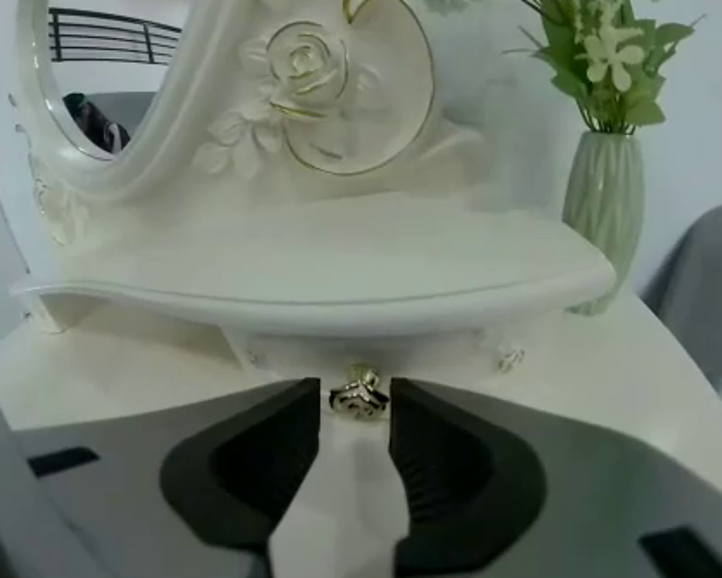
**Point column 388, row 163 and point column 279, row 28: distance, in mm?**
127 mm

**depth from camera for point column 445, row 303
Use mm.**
100 mm

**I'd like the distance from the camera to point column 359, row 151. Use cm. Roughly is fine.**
17 cm

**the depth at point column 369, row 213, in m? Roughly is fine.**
0.16 m

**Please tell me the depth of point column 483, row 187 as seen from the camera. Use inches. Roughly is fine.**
7 in

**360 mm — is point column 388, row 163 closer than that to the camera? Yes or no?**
Yes

